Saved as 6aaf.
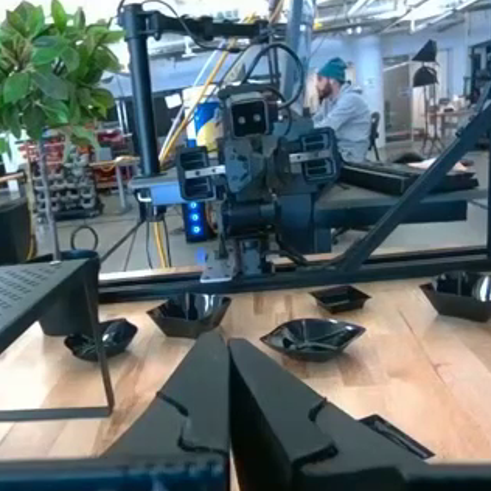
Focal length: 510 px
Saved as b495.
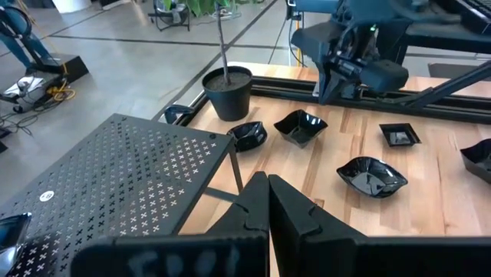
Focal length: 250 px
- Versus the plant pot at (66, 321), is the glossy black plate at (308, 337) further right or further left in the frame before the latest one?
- Right.
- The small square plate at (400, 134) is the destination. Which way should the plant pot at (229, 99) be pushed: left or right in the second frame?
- Right.
